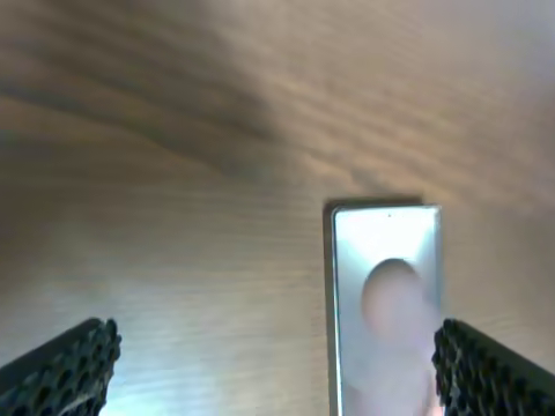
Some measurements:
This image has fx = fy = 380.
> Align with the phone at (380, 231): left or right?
right
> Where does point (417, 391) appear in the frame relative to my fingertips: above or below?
below
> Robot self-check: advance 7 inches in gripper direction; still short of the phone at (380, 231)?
nope
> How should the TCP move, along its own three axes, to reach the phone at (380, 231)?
2.4 inches right, 1.4 inches down, 4.8 inches forward
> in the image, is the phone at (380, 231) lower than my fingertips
nope
